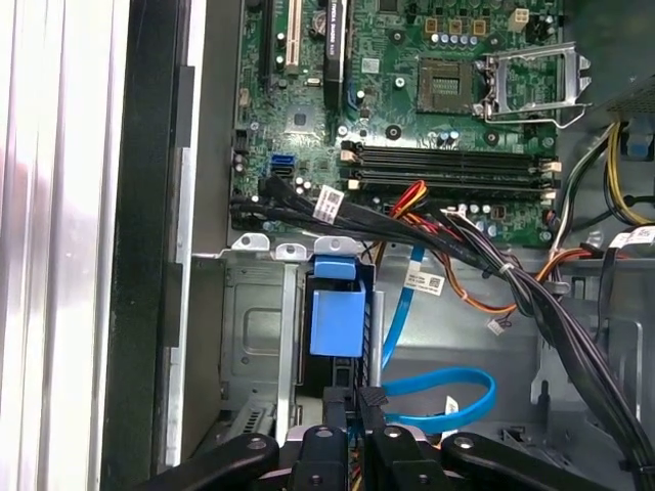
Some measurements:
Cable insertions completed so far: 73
**Question:** What is the Euclidean distance between the spot at (x=337, y=320) and the surface at (x=300, y=109), in cm?
**Answer:** 20.0 cm.

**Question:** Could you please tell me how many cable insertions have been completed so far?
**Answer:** So far, 73 cable insertions have been completed.

**Question:** Find the depth of the surface at (x=242, y=29). [cm]
**Answer:** 31.3 cm.

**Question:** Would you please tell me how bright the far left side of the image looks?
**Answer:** Very bright, with strong glare

**Question:** checking depth order, the spot at (x=337, y=320) or the surface at (x=300, y=109) nearer the camera?
**Answer:** The spot at (x=337, y=320).

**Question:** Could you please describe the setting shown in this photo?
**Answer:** It shows the inside of an open metal computer case.

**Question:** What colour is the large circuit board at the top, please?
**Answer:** Green

